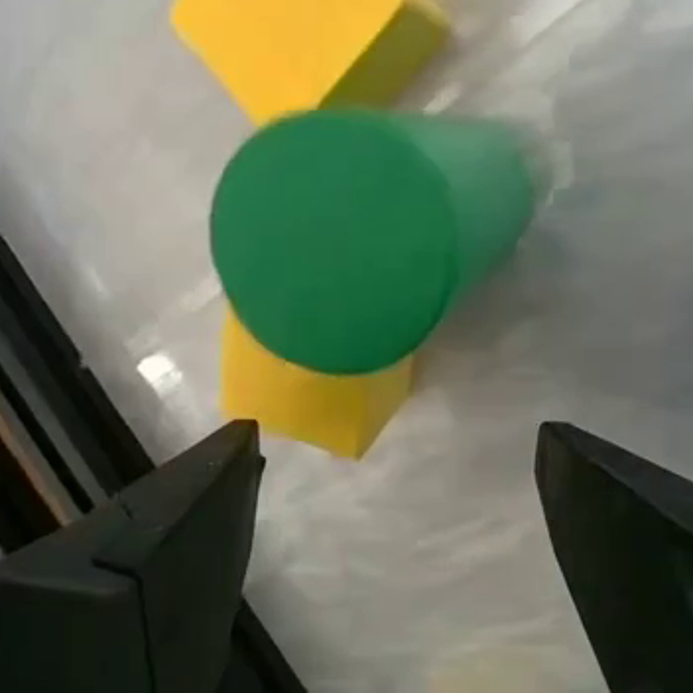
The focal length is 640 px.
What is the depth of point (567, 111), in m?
0.108
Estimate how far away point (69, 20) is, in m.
0.140
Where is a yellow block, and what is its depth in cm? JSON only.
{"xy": [310, 46], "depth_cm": 9.5}
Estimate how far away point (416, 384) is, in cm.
13.4
